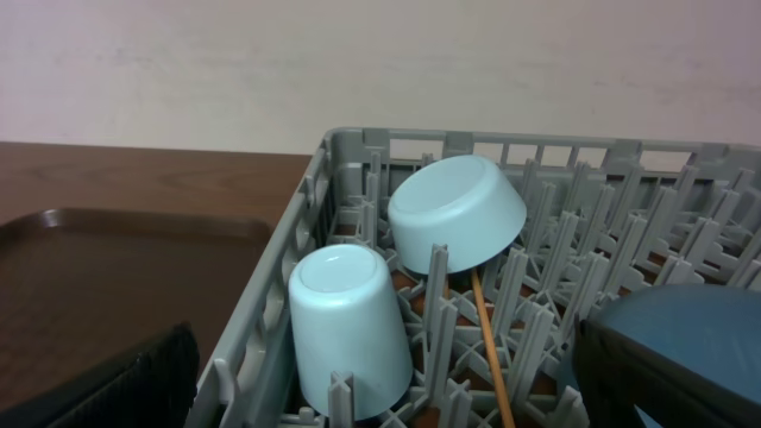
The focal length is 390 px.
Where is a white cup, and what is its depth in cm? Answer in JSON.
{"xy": [345, 333], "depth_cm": 19.9}
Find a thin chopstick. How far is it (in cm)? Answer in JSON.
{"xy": [490, 345], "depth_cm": 27.2}
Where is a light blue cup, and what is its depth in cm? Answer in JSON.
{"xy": [458, 214], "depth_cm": 27.8}
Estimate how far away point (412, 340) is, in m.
0.286
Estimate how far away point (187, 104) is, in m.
0.596
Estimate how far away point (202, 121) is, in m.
0.609
